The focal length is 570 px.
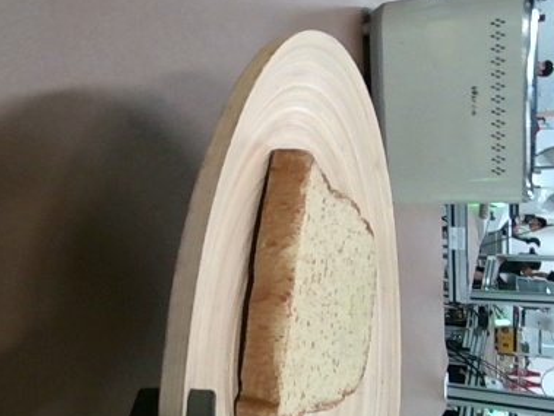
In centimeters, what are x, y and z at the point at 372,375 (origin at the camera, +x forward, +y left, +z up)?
(33.8, -5.5, -9.9)

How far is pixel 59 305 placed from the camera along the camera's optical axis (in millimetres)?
222

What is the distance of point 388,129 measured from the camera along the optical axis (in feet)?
2.32

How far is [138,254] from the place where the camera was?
27.4 cm

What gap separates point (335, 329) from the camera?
25.0 centimetres

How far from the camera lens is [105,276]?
0.822 ft

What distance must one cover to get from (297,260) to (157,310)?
4.39 inches

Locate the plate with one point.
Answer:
(219, 254)

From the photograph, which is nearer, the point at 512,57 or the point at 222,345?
the point at 222,345

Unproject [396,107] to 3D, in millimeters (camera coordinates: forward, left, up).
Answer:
(698, -139, 119)

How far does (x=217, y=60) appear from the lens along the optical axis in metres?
0.36

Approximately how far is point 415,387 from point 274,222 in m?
0.93

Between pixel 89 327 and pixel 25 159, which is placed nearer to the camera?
pixel 25 159

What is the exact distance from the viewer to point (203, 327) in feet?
0.56

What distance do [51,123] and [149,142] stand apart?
0.228 ft

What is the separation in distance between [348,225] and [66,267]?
0.408ft

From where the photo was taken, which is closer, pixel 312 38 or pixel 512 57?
pixel 312 38

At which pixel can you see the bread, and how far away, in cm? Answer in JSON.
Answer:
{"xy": [322, 298], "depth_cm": 23.3}

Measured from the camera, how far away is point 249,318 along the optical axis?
0.21 m
